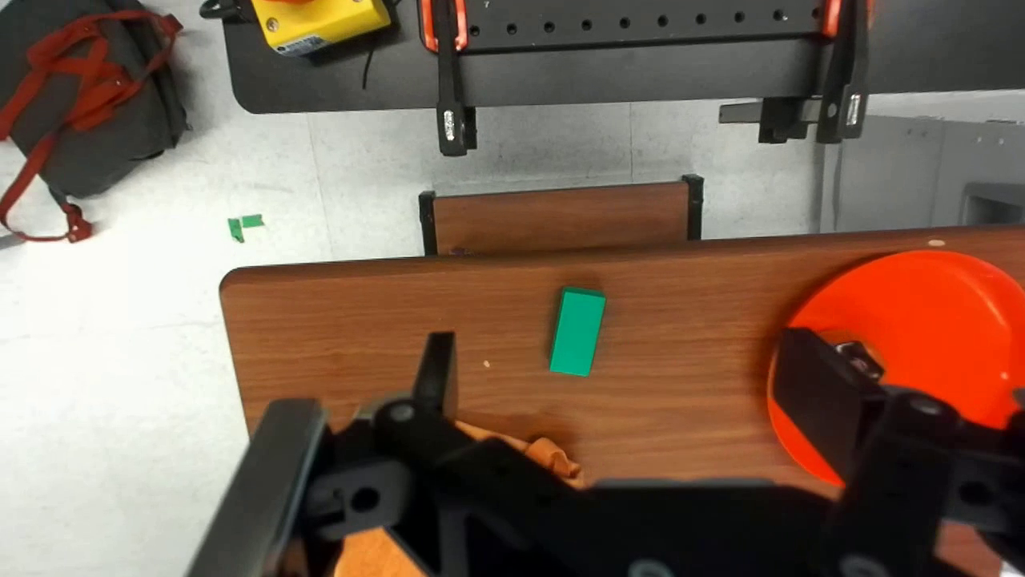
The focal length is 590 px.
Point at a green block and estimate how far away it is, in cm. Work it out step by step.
Location: (581, 307)
Edge pixels: (555, 327), (597, 336)
Size in the image = sqrt((597 - 555)^2 + (336 - 327)^2) = 43 px
True size: about 3.1 cm
Distance from the camera = focal length * true size / size in the image = 590 * 3.1 / 43 = 42.5 cm
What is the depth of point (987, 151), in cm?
67.5
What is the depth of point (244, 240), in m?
1.177
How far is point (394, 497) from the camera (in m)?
0.114
